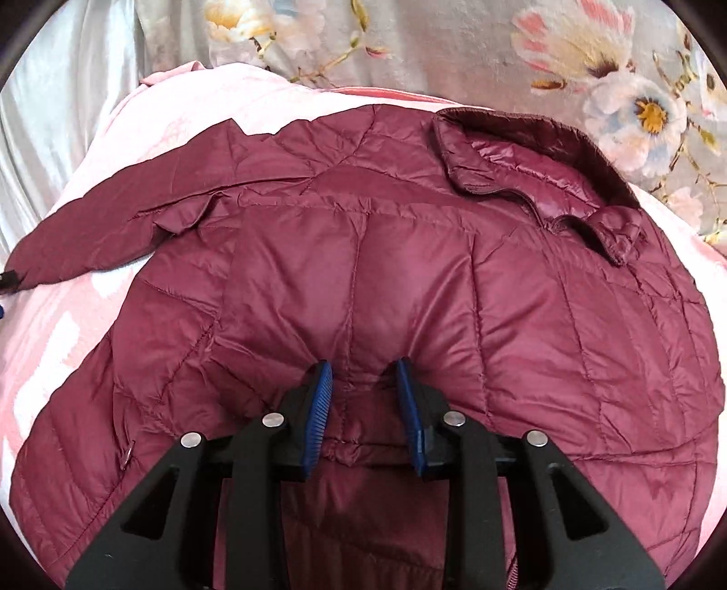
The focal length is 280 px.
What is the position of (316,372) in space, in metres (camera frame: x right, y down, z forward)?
(-0.017, 0.029, 0.098)

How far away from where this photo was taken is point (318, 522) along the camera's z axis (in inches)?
2.89

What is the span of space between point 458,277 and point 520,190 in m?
0.155

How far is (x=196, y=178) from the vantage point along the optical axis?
0.191 metres

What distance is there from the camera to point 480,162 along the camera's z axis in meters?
0.217

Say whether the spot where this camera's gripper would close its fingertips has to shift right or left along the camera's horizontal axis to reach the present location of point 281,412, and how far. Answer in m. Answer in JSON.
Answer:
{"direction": "left", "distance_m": 0.025}

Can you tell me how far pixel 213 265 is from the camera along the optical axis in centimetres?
14.5

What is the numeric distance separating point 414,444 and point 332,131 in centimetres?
27.5

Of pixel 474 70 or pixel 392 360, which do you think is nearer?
pixel 392 360

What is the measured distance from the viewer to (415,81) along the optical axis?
0.337 meters

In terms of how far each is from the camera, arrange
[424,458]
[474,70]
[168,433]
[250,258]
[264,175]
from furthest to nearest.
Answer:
[474,70]
[264,175]
[250,258]
[168,433]
[424,458]

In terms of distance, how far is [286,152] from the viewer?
221mm

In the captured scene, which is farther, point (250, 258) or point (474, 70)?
point (474, 70)

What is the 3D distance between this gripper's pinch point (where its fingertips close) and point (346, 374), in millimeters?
21

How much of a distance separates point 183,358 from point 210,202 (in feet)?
0.400

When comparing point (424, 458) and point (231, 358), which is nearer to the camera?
point (424, 458)

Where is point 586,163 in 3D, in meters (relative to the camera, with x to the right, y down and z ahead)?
(0.247, -0.145, 0.210)

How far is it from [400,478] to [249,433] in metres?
0.055

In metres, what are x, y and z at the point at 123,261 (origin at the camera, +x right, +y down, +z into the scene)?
(-0.183, -0.025, 0.155)

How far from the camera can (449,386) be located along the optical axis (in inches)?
4.16

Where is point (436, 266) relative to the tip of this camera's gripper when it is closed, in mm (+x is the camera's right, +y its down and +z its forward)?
(34, -50, 3)

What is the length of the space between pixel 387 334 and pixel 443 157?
0.184 meters

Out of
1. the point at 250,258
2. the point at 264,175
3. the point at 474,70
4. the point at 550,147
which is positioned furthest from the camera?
the point at 474,70

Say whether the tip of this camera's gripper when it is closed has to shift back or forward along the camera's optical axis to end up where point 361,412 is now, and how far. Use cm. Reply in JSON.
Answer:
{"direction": "back", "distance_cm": 3.0}

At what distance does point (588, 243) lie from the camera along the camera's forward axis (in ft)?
0.585

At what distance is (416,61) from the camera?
300mm

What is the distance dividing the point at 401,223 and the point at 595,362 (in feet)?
0.437
